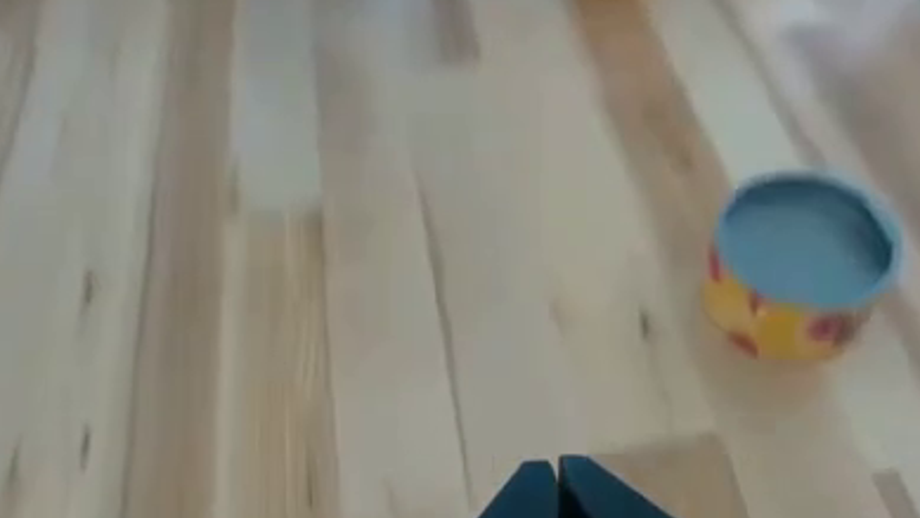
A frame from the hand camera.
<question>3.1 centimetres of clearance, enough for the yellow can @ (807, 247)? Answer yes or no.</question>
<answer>no</answer>
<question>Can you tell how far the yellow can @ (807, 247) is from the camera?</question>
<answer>27.8 centimetres</answer>
